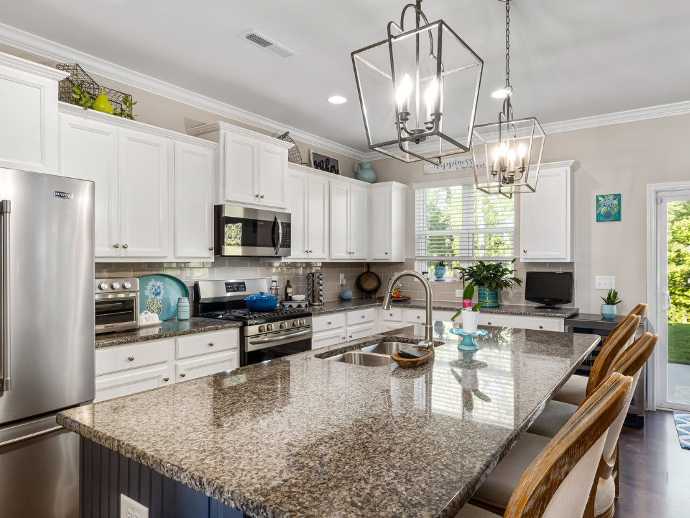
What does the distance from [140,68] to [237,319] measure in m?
1.87

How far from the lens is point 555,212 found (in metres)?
4.09

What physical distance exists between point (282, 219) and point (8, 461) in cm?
251

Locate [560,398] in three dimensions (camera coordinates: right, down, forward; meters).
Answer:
(1.10, 0.71, 2.27)

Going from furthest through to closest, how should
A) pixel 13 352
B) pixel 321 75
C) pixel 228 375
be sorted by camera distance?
pixel 321 75 > pixel 13 352 > pixel 228 375

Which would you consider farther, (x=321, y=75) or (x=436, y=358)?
(x=321, y=75)

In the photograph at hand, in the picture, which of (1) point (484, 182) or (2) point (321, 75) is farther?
(1) point (484, 182)

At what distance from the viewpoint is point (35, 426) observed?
220 centimetres

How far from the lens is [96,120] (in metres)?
2.83

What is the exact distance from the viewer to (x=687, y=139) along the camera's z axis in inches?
145

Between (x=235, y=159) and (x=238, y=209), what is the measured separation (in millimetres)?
386

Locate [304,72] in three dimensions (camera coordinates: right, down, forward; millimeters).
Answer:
(-280, -1305, 3187)

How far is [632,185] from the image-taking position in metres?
3.92

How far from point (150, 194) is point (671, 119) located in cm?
420

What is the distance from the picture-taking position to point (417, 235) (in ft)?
17.2

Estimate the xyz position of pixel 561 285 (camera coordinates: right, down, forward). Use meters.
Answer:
(2.00, 0.24, 4.09)

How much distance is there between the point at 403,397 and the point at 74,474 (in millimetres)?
1892

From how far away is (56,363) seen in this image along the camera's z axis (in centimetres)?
226

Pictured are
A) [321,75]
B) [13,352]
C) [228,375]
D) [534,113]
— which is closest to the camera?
[228,375]

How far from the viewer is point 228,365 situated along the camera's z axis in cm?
328

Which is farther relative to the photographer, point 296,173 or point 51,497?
point 296,173

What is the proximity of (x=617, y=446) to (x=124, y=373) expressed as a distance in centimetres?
274

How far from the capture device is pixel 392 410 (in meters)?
1.27
